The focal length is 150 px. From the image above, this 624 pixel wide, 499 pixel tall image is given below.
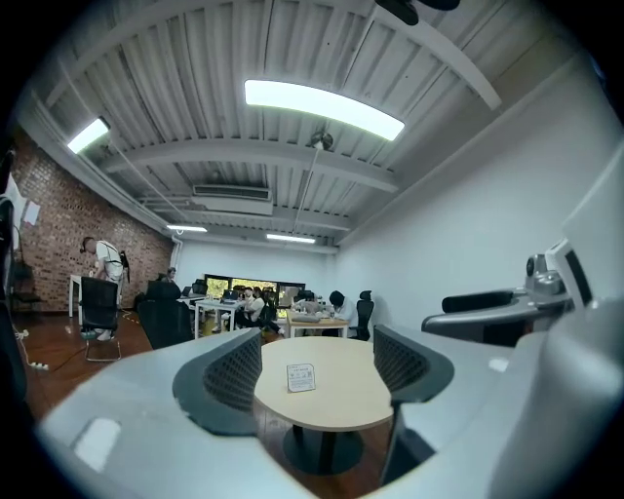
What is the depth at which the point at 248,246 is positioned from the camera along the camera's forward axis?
168.46 inches

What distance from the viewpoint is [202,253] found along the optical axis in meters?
3.854

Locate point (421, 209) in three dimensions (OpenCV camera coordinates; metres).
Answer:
(1.347, -0.584, 1.622)

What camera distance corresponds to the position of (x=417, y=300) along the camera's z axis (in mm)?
1575

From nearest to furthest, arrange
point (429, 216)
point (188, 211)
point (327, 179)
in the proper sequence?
point (429, 216)
point (327, 179)
point (188, 211)

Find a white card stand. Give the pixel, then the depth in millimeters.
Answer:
(300, 377), 494 millimeters

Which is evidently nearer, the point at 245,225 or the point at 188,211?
the point at 188,211

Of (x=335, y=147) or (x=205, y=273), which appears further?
(x=205, y=273)

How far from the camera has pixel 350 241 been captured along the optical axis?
3.623 meters

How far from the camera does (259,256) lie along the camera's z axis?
14.127ft

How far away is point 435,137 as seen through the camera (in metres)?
1.163

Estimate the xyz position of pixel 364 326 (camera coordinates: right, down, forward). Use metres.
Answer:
(0.734, 1.129, 2.099)

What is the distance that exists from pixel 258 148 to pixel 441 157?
2.084 m

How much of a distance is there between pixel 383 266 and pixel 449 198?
55.15 inches

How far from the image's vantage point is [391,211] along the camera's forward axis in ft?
7.249

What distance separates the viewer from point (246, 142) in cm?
145.6

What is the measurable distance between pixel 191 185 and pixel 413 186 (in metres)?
3.774

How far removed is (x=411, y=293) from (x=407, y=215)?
1.080 m
